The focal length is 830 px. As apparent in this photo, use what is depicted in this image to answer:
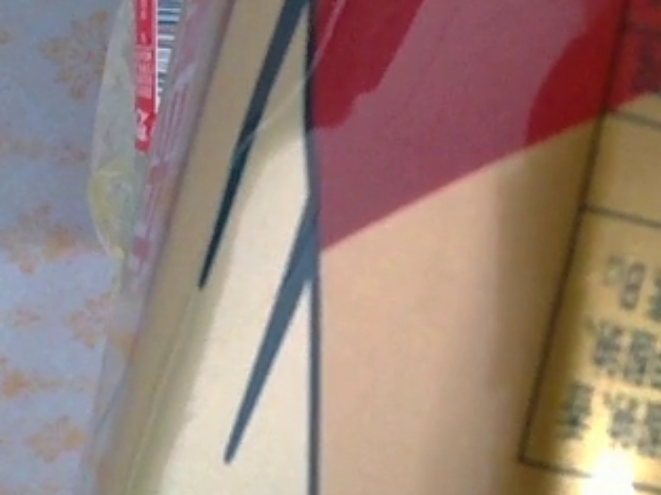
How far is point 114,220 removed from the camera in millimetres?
262

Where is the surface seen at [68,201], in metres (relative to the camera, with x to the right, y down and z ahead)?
(-0.175, -0.030, 0.568)

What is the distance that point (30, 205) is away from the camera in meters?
0.560

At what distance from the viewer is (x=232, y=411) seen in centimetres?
5.4

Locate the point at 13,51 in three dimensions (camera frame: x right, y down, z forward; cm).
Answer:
(-18.1, -11.2, 49.0)

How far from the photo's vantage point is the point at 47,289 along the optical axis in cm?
60.9

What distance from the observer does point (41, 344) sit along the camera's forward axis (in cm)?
64.1

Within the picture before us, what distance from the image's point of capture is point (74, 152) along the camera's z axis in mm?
546

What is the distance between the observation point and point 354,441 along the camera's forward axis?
0.051m

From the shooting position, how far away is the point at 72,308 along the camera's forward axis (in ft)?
2.066

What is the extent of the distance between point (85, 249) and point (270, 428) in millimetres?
572

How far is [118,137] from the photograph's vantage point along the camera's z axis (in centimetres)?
25.3

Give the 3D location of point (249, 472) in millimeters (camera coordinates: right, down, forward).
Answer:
(-5, 15, 53)
